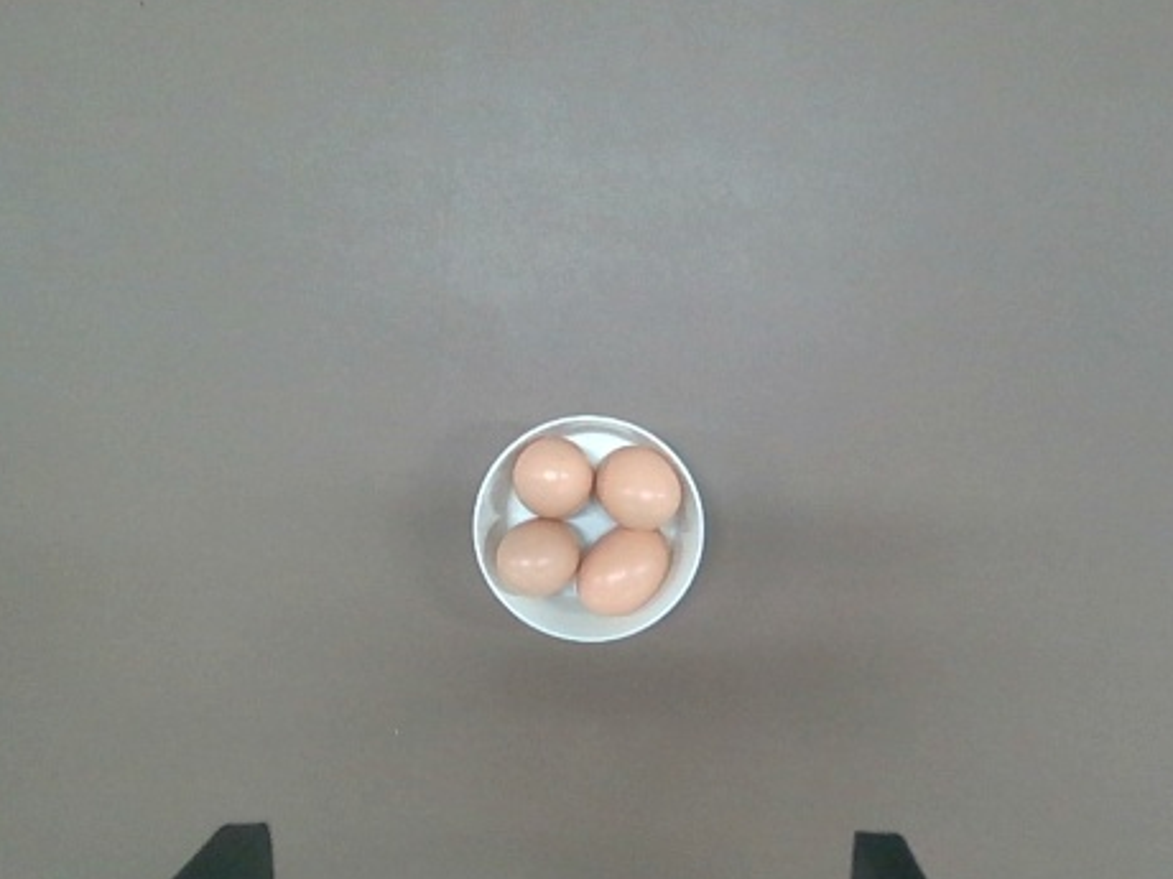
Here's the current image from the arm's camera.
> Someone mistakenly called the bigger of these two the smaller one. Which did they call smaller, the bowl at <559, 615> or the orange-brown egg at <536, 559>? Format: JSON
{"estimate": "the bowl"}
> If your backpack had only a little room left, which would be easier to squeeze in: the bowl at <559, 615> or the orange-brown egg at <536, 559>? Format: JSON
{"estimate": "the orange-brown egg"}
